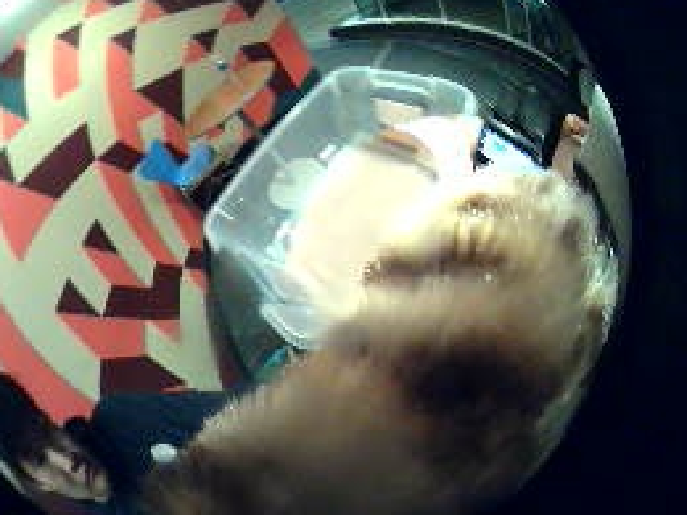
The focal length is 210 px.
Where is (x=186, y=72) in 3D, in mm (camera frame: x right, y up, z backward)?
(-1459, 1896, -1106)

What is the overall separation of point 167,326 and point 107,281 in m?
0.519

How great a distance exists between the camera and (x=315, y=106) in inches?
13.57

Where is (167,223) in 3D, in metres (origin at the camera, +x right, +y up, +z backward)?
(-1.637, 0.287, -1.443)

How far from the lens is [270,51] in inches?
58.61

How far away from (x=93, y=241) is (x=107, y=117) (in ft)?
3.981

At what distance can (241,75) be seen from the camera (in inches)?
37.36

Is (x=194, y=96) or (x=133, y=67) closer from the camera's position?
(x=133, y=67)

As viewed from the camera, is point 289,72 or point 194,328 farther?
point 289,72

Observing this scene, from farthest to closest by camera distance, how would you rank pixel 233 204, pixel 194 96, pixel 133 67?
pixel 194 96 → pixel 133 67 → pixel 233 204

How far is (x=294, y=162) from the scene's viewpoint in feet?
1.258

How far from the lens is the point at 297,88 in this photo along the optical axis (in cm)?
200.1

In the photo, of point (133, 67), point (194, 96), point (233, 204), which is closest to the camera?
point (233, 204)

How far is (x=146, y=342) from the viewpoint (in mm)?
810

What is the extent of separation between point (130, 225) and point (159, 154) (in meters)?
0.675

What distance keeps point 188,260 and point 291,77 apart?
2.473 meters

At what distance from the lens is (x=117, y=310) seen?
0.708 metres

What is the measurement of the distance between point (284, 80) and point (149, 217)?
2206 mm

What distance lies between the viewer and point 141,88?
2.701ft

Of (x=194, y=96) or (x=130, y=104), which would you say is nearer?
(x=130, y=104)

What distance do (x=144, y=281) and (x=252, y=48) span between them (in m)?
2.580

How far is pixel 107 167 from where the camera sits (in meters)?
0.814

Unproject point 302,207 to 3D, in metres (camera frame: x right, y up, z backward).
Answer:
(-0.091, 0.116, -0.458)
